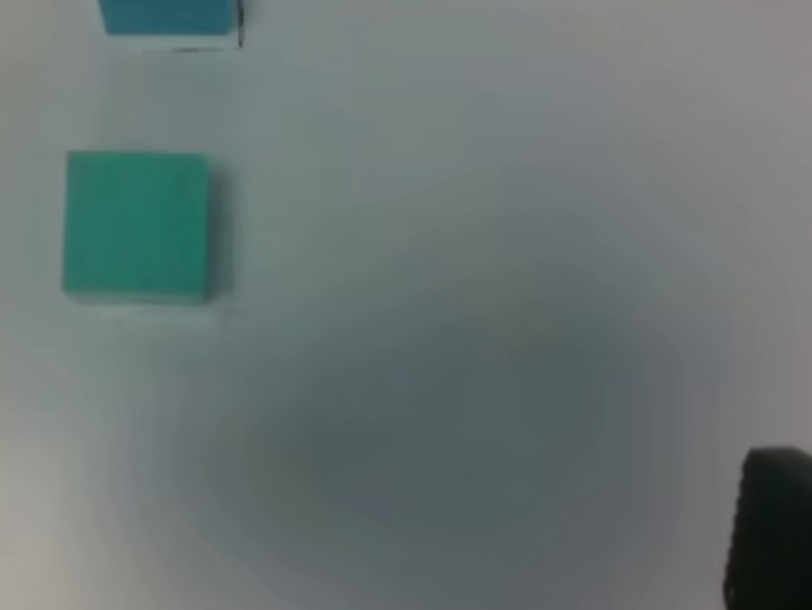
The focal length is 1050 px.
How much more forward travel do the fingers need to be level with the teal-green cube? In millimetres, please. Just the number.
179
